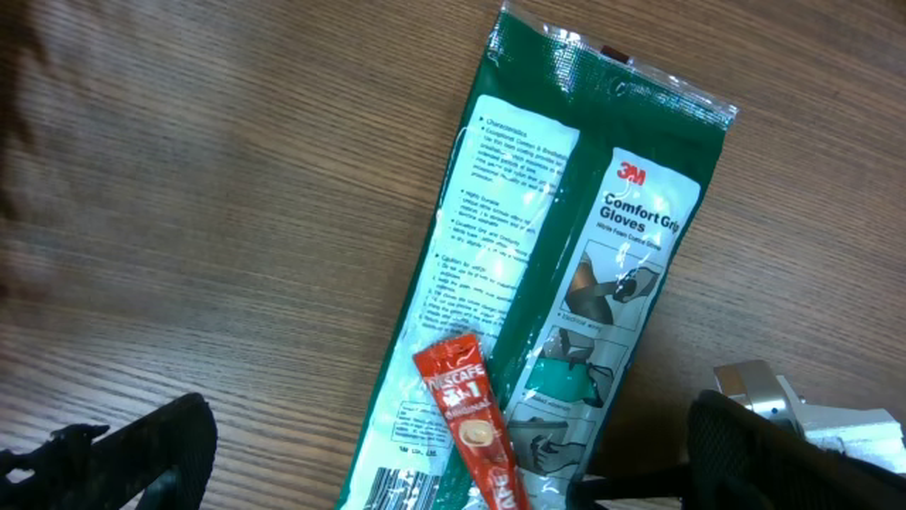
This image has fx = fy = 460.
Which lateral direction should the end effector move to line up with the package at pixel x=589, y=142? Answer in JSON.
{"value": "right"}
Does the packet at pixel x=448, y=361 need to move down or up in the image so that it reaches the package? Answer in JSON.
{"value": "up"}
To reach the package, which way would the packet need to slide across the image, right or left? Answer in JSON.
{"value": "right"}
